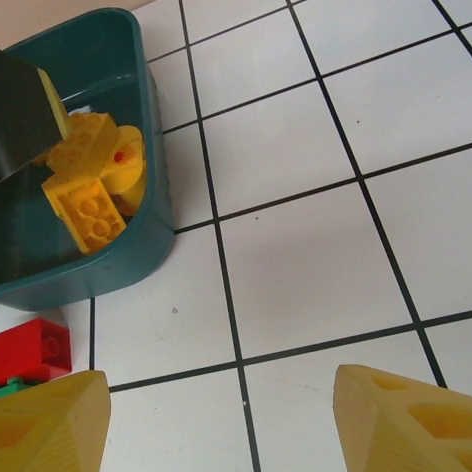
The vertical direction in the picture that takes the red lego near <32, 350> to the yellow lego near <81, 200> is up.
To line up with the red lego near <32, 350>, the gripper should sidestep left.
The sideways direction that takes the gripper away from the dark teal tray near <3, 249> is right.
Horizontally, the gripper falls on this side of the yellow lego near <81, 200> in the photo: right
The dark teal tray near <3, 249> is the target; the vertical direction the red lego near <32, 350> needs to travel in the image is up.
